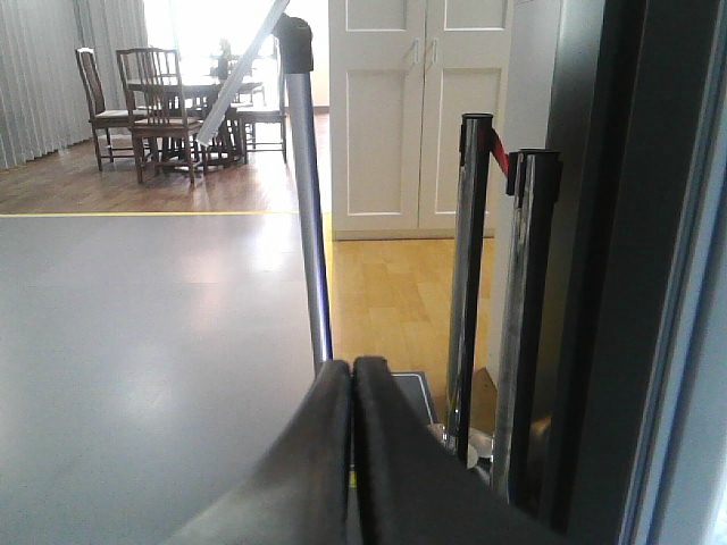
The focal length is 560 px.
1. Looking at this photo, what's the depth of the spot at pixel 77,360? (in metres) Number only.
1.915
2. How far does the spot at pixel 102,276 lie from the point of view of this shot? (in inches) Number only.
101.7
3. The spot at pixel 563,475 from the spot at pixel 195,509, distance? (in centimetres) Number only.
111.7
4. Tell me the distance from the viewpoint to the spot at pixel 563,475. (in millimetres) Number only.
412
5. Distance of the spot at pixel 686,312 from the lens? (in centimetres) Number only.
32.4
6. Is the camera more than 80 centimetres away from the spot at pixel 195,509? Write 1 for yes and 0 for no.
1
